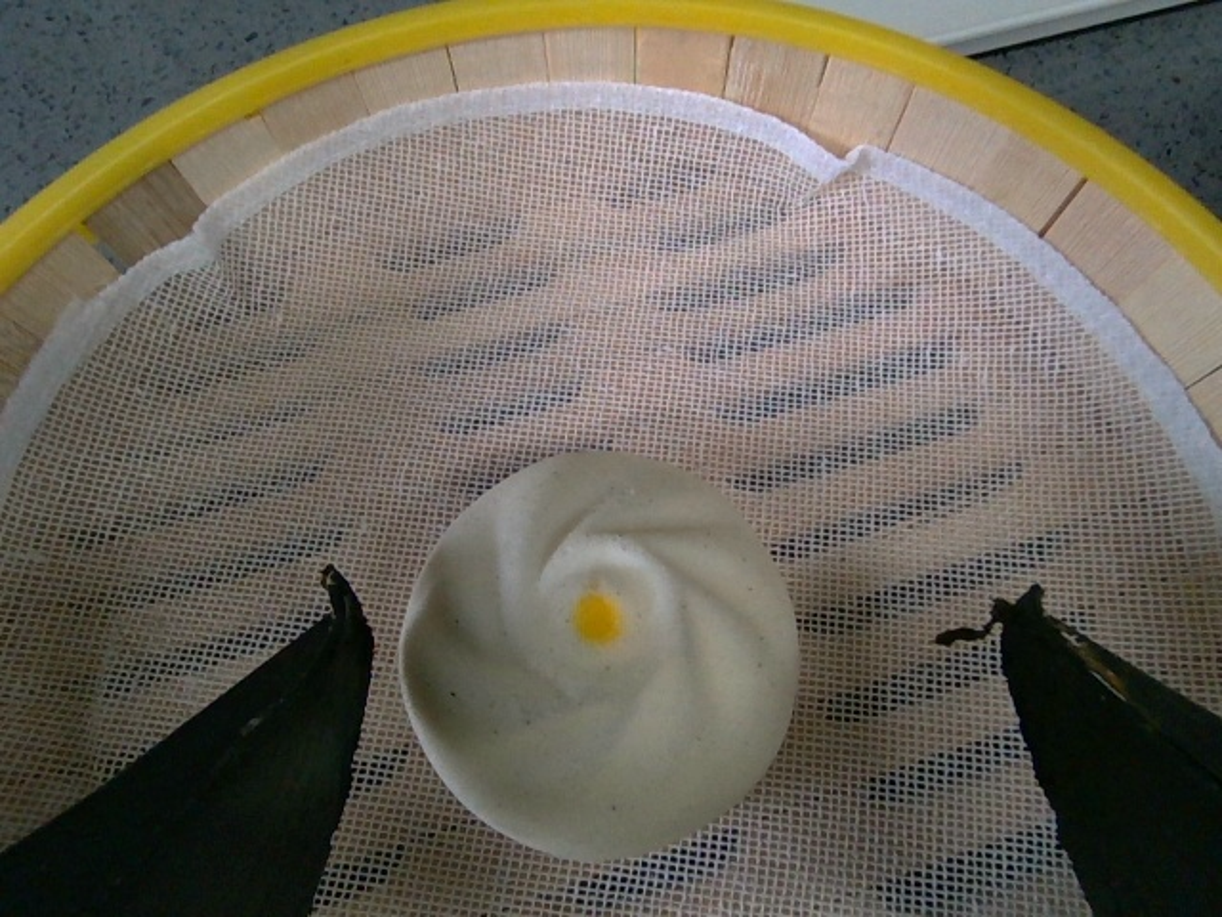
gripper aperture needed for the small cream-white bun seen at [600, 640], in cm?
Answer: 5.0 centimeters.
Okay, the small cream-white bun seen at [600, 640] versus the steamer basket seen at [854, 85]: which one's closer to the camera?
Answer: The small cream-white bun.
